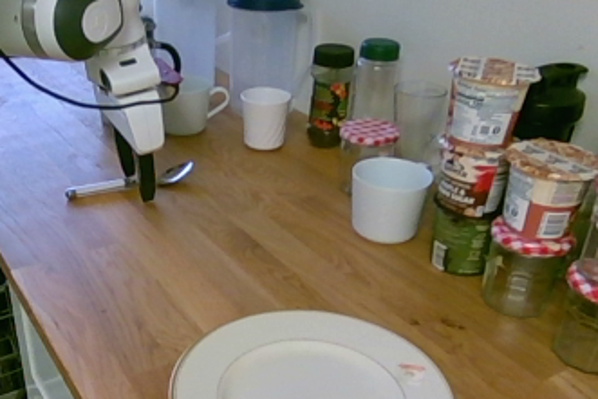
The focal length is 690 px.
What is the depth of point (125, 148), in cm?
102.5
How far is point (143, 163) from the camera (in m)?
0.938
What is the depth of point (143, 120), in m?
0.862
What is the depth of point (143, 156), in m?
0.929
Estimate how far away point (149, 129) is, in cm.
86.9
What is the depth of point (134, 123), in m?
0.860
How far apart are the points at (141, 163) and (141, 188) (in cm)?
4.2
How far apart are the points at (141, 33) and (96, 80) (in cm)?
8.2
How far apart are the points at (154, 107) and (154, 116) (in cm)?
1.1
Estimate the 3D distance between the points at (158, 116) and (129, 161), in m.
0.182
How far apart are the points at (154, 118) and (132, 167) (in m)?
0.188
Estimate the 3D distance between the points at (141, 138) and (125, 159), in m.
0.167
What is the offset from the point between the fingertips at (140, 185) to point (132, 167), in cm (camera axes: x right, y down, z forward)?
-1.3, -3.1, 2.4
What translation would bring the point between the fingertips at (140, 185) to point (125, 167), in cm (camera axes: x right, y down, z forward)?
-2.3, -3.0, 2.0
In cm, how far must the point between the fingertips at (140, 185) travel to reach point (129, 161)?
4.5
